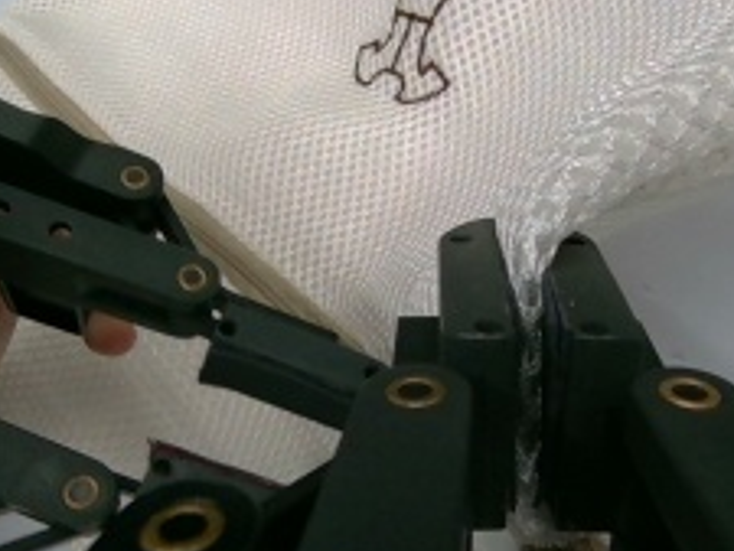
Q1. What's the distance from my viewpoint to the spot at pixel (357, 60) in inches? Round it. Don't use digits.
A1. Ten inches

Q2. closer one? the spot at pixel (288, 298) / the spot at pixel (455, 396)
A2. The spot at pixel (455, 396)

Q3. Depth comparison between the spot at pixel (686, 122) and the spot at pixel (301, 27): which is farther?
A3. The spot at pixel (301, 27)

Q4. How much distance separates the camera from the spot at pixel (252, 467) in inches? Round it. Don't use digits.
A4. Eight inches

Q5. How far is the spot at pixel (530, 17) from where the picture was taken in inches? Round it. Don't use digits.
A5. Nine inches

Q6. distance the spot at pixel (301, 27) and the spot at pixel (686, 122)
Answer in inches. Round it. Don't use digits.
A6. Eight inches

